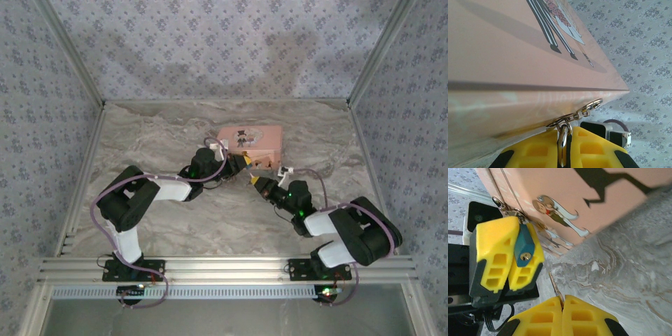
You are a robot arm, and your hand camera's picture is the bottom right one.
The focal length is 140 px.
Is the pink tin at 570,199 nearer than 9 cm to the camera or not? Yes
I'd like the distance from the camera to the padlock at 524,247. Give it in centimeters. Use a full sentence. The range from the camera to the padlock at 524,247 is 9.5 cm.
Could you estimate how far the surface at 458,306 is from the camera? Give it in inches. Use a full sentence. The distance from the camera to the surface at 458,306 is 5.0 in.
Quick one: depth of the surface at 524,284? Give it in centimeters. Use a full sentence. Along the camera's viewing axis, the surface at 524,284 is 13.4 cm out.
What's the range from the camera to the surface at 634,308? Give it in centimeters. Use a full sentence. The range from the camera to the surface at 634,308 is 15.2 cm.
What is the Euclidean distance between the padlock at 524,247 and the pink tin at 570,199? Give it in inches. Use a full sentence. A string stretched from the padlock at 524,247 to the pink tin at 570,199 would measure 1.9 in.
